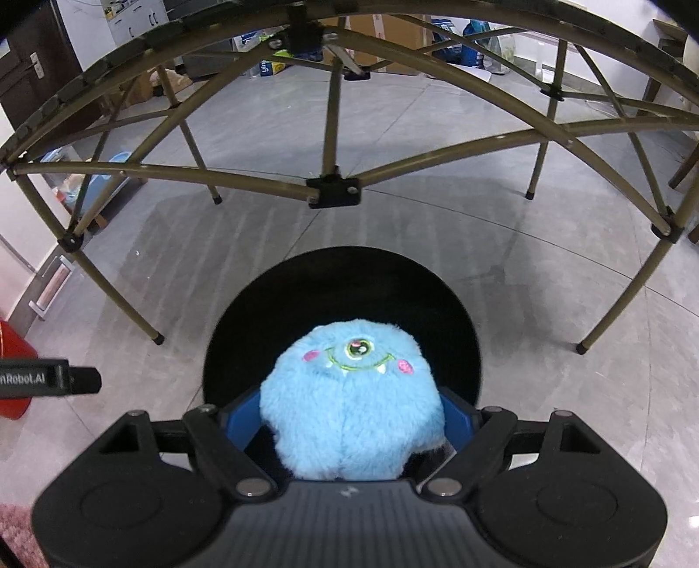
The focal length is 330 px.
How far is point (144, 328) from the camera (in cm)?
54.1
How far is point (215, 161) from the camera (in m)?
0.946
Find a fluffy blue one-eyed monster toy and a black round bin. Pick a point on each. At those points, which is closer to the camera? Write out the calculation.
Fluffy blue one-eyed monster toy: at (352, 398), depth ≈ 11.8 cm
Black round bin: at (345, 280), depth ≈ 32.8 cm
Compare the depths: 11.8 < 32.8
Closer: fluffy blue one-eyed monster toy
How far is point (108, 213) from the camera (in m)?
0.908
